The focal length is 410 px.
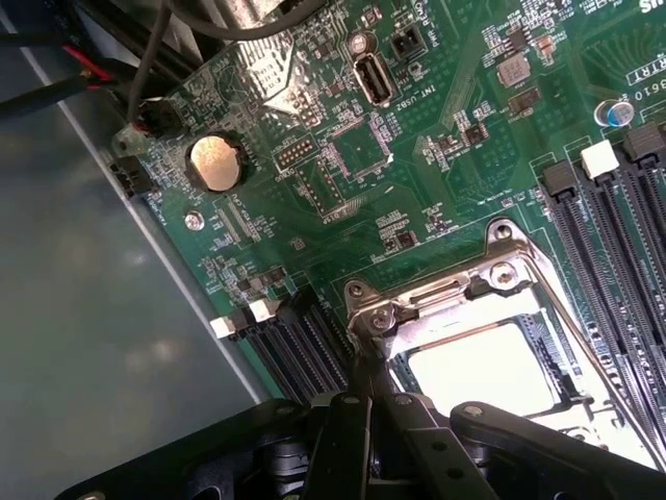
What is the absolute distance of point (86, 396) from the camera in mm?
121

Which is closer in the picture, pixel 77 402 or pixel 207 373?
pixel 77 402

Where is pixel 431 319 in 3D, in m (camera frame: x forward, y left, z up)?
(0.144, -0.035, -0.023)

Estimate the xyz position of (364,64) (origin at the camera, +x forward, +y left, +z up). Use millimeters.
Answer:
(116, -9, 54)

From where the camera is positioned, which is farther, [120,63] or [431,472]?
[120,63]

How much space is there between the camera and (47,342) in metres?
0.117

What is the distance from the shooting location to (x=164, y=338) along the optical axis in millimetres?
153

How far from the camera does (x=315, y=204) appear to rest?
147 mm

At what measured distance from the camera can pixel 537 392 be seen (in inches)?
5.64

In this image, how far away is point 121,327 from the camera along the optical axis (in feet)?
0.456

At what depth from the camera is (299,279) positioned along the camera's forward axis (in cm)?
16.1

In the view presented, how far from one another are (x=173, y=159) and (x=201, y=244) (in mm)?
35

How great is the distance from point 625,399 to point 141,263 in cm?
18.3

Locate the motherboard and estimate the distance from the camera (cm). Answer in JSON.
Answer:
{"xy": [343, 156], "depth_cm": 13.8}

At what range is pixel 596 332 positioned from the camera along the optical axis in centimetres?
13.5

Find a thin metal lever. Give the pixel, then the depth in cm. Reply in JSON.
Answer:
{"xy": [609, 388], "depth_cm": 14.1}

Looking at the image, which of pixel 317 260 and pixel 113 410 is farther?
pixel 317 260

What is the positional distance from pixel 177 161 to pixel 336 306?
0.272 ft

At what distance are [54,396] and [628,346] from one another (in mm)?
176

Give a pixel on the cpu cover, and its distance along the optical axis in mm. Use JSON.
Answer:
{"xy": [490, 285], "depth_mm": 136}
